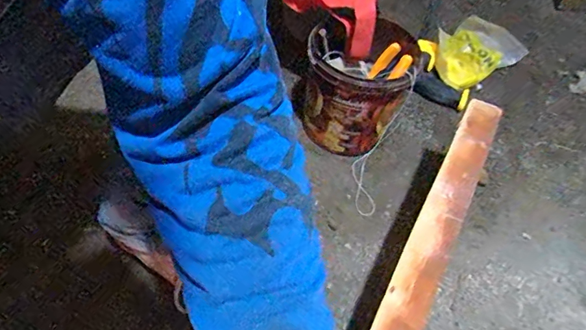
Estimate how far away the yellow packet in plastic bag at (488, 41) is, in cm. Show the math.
Edges: (437, 74), (513, 35)
Real span: about 16.0 cm
Apparent span = sqrt((513 - 437)^2 + (74 - 35)^2) = 85 px
Focal length: about 450 px
Distance from the camera = focal length * real span / apparent span = 450 * 16.0 / 85 = 84.7 cm
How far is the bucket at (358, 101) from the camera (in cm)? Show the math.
Edges: (335, 19), (336, 155)
Real span: about 21.3 cm
Apparent span = sqrt((336 - 335)^2 + (155 - 19)^2) = 136 px
Distance from the camera = focal length * real span / apparent span = 450 * 21.3 / 136 = 70.5 cm
